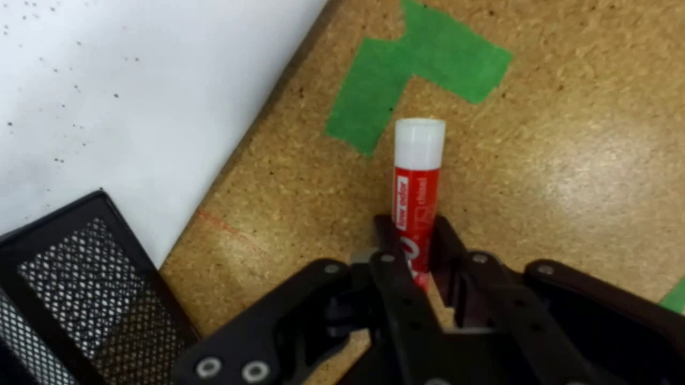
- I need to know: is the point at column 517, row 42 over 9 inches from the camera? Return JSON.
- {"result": false}
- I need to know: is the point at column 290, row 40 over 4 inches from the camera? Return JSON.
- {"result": true}
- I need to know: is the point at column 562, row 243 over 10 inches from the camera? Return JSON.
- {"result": false}
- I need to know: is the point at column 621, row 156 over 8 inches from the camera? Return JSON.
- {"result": false}
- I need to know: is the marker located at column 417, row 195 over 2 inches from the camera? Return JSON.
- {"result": true}
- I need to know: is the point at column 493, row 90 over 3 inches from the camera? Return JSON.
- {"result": true}
